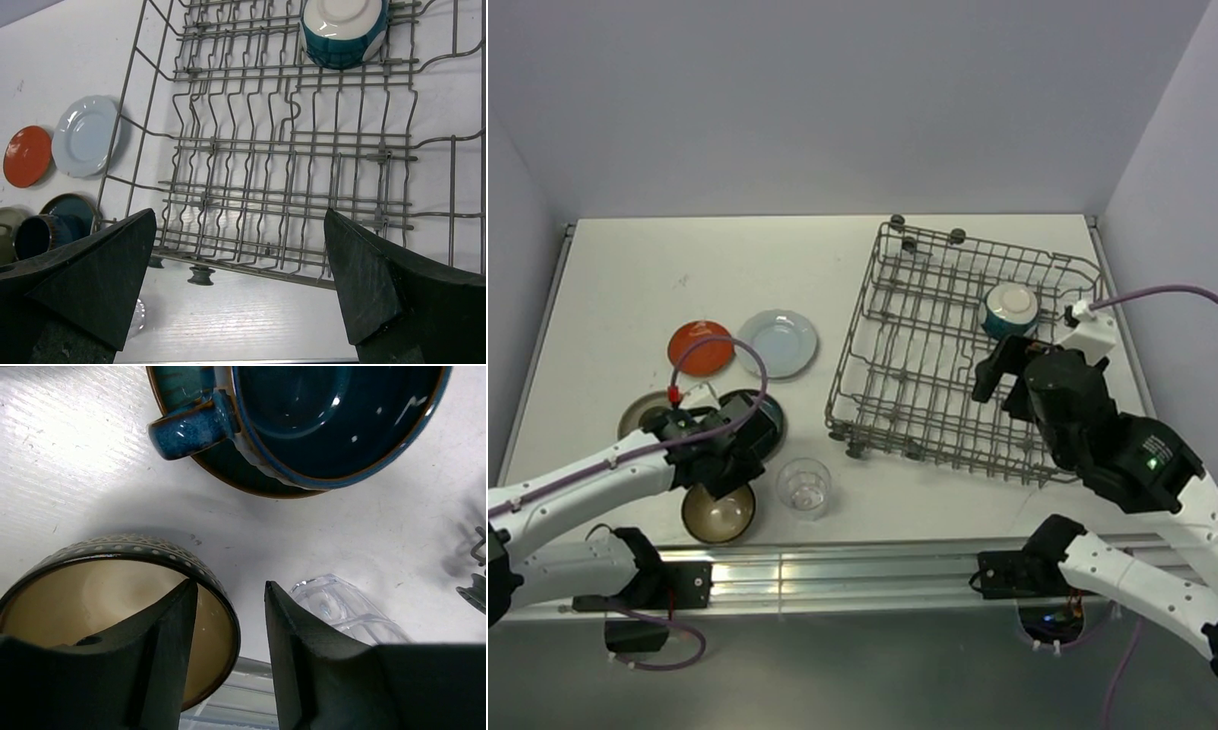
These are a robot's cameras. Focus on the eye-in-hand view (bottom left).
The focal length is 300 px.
Operator: How far to go forward till I'm level with the dark teal plate at (228, 472)?
Robot: 4.8cm
Operator: Which way should the end effector shift to line up with the dark blue mug at (327, 412), left or right?
Robot: Right
Operator: How far does the dark teal plate at (228, 472) sit to either side of the jaws?
Robot: 0.2cm left
Operator: Is the brown bowl at (99, 593) leftwards compared to the claw?
Robot: Yep
